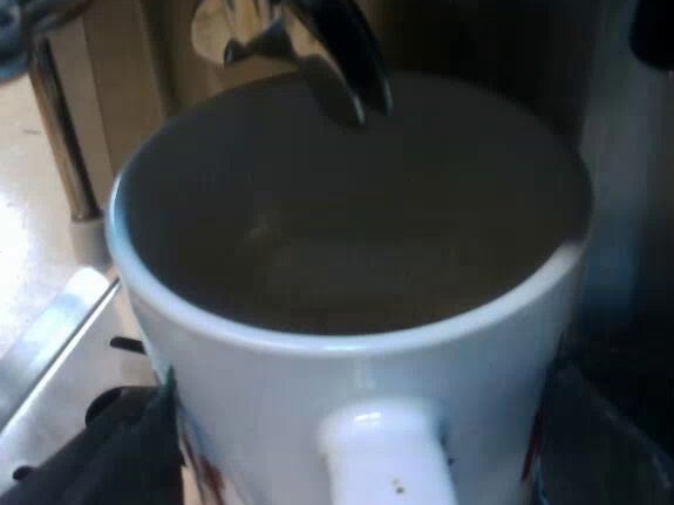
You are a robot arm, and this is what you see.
1. is the point at column 15, row 313 further away than 100 mm from cam
1: Yes
2: No
1
2. is the point at column 101, row 247 further away than 100 mm from cam
1: No
2: Yes
2
3. is the point at column 585, row 388 further away than 48 mm from cam
1: No
2: Yes
2
4. is the mug near column 264, row 376 further away than 160 mm from cam
1: No
2: Yes
1
5. is the point at column 24, row 389 further away than 490 mm from cam
1: Yes
2: No
2
6. is the point at column 107, row 46 further away than 90 mm from cam
1: Yes
2: No
1
